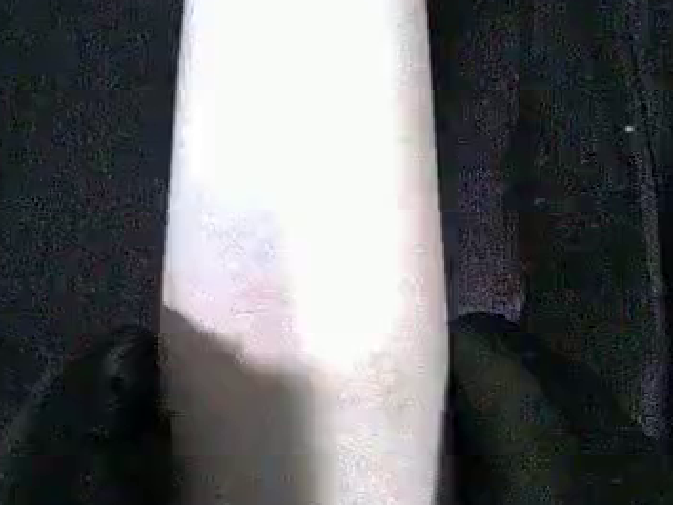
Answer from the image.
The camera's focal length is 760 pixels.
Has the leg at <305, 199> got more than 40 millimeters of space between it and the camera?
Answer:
yes
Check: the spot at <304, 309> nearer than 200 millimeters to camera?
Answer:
yes
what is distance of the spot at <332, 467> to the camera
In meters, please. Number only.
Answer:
0.087
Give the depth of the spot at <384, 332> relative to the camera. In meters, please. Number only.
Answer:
0.092
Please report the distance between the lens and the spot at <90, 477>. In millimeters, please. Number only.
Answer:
71
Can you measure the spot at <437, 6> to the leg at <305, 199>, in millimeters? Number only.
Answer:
73
